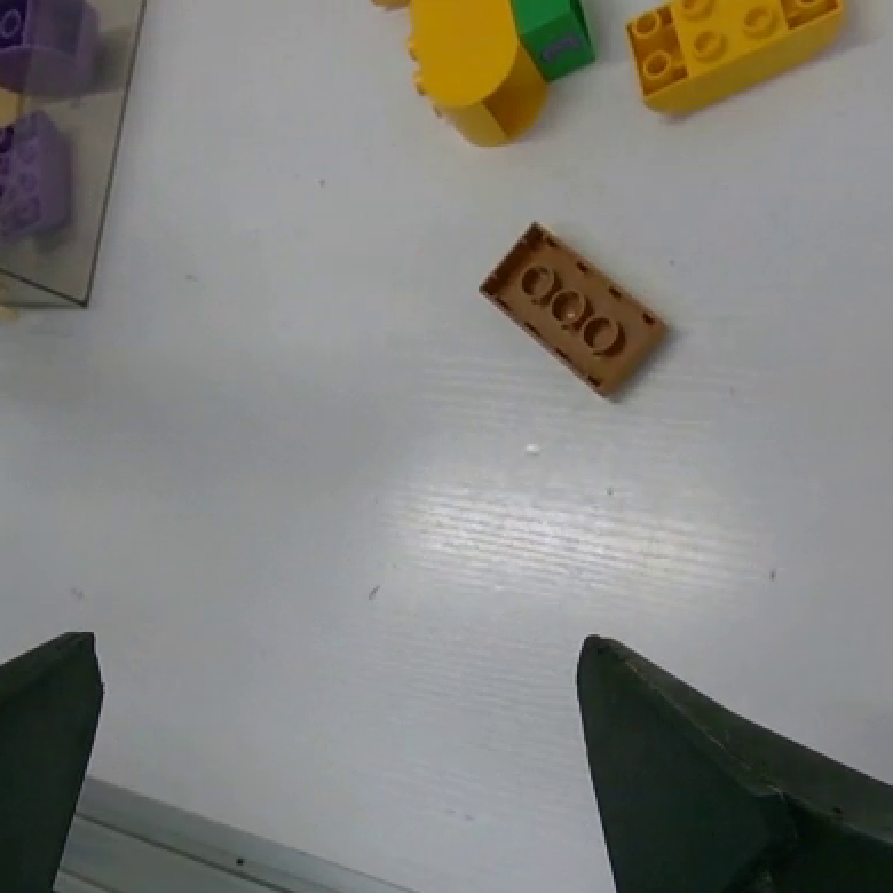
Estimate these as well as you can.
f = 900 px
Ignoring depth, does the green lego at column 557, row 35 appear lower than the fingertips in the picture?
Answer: No.
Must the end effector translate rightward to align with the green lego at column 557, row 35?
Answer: Yes.
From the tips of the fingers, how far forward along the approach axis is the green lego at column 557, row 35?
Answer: 259 millimeters from the fingertips.
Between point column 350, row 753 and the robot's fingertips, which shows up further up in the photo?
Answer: In the photo, the robot's fingertips appear further up.
